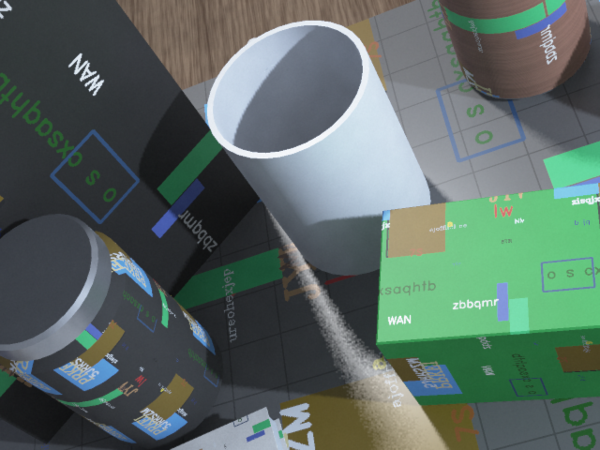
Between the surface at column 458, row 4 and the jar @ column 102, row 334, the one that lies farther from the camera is the surface at column 458, row 4.
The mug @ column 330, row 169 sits 41.2 cm from the camera.
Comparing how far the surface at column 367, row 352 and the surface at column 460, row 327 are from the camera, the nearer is the surface at column 460, row 327.
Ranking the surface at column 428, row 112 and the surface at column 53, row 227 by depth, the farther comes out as the surface at column 428, row 112.
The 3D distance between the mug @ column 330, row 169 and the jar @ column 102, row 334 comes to 12.4 cm.
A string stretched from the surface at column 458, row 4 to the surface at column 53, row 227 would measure 22.6 cm.
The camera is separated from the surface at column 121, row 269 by 40.3 cm.
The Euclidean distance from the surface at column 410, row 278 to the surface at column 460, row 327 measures 3.3 cm.
